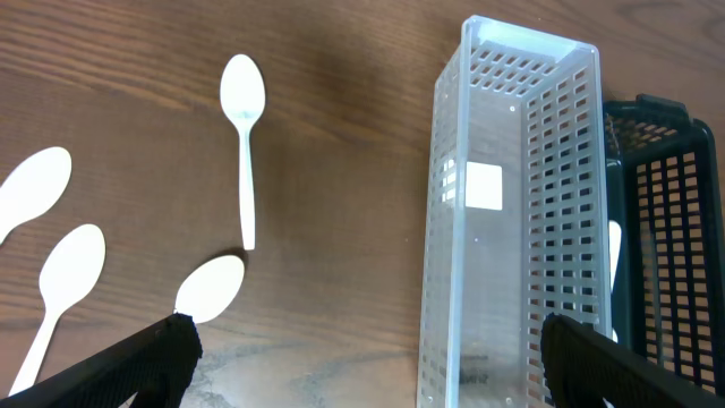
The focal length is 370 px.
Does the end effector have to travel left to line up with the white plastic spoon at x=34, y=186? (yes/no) Yes
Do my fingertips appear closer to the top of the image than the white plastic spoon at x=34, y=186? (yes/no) No
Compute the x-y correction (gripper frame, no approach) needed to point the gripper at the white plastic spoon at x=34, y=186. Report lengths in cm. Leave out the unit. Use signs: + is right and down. (-25.5, 3.9)
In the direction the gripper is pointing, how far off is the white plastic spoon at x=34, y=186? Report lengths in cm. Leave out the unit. 18.7
